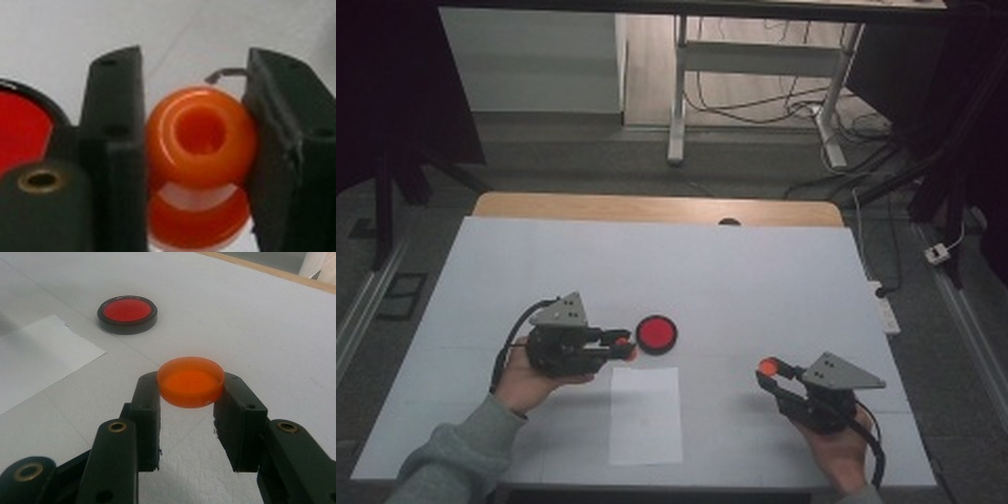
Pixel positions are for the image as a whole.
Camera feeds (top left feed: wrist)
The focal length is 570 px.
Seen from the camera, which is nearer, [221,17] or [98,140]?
[98,140]

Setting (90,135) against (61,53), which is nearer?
(90,135)

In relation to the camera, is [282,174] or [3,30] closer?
[282,174]

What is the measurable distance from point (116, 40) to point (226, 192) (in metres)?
0.19

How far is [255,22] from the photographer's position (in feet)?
1.03

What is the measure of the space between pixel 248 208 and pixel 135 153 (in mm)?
33

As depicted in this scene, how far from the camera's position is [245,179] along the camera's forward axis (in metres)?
0.10

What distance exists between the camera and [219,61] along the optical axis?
0.29 meters

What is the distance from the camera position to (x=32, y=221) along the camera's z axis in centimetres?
6.6

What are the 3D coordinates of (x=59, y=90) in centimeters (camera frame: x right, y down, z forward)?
(-4.9, -1.6, 25.6)

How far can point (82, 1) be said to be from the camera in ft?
0.98

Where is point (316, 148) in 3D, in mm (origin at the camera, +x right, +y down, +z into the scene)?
(20, 3, 79)

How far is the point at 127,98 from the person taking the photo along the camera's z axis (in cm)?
8.9

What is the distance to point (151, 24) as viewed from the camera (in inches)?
11.62

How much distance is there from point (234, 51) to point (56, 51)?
3.54 inches

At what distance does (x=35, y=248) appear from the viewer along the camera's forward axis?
6.2cm

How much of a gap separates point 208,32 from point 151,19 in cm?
3.1
